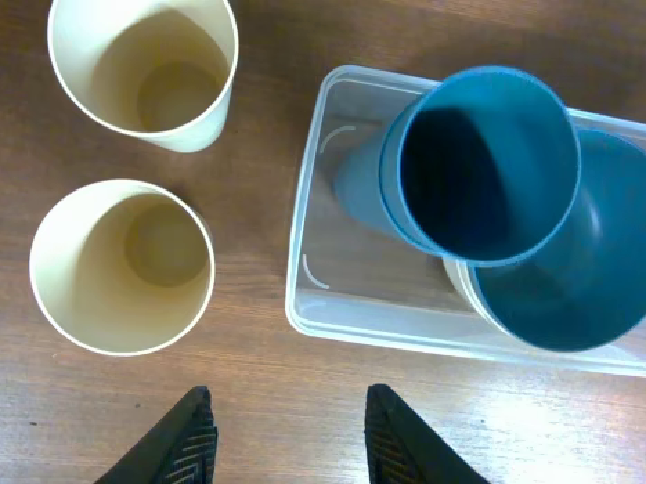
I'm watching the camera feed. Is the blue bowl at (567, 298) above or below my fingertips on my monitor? above
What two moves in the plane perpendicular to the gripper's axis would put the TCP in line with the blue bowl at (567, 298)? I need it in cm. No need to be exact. right 24 centimetres; down 14 centimetres
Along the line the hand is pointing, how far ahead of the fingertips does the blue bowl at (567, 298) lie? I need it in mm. 259 millimetres
